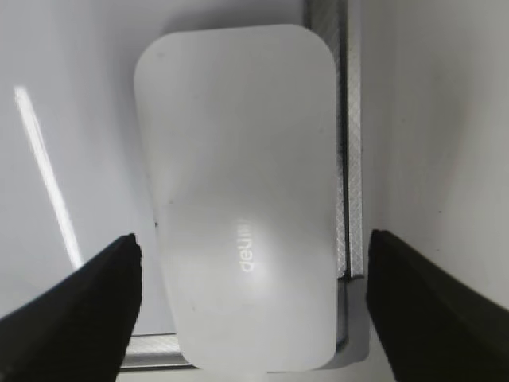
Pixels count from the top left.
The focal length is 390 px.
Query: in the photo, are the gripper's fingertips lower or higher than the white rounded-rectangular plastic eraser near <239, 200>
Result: Lower
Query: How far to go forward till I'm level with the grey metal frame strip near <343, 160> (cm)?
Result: 5
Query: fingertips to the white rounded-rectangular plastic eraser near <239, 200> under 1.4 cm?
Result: No
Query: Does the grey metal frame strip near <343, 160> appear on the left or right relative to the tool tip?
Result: right
